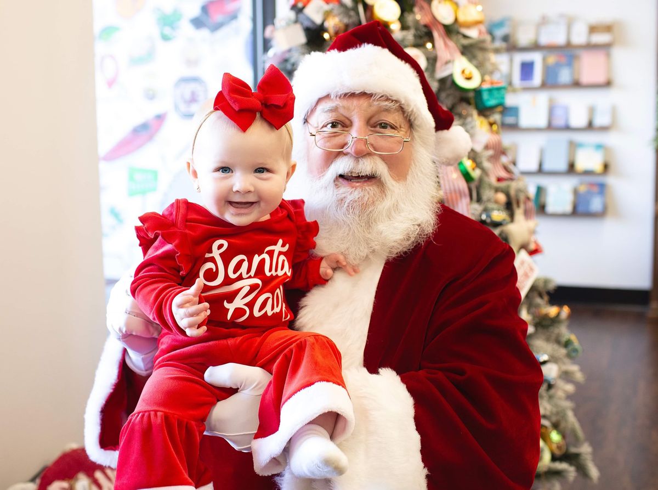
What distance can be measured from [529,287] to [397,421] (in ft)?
5.13

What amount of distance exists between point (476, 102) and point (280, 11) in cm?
159

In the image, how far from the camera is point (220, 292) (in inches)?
52.2

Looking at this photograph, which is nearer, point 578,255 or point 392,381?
point 392,381

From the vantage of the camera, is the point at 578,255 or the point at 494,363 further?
the point at 578,255

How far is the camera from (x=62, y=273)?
2121 mm

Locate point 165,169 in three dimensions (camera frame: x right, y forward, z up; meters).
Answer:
(-0.87, 3.42, 0.40)

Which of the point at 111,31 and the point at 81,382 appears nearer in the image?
the point at 81,382

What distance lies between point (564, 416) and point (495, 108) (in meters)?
1.41

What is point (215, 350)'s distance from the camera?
1.31 meters

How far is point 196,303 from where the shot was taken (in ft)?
3.95

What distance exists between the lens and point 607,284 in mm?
6945

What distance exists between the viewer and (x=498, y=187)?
2924 millimetres

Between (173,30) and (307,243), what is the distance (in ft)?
7.96

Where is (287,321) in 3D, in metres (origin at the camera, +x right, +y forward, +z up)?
(-0.09, 1.46, -0.17)

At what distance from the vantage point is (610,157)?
6.74m

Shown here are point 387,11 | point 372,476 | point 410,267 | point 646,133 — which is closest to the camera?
point 372,476

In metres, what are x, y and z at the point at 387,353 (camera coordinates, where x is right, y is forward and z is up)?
(0.14, 1.58, -0.27)

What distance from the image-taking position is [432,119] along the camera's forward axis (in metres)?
1.82

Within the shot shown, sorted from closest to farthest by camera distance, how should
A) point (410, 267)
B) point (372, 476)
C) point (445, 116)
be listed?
point (372, 476) < point (410, 267) < point (445, 116)

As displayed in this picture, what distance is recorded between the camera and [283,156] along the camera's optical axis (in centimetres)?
136

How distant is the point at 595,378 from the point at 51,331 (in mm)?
4033

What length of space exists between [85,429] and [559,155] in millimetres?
6207
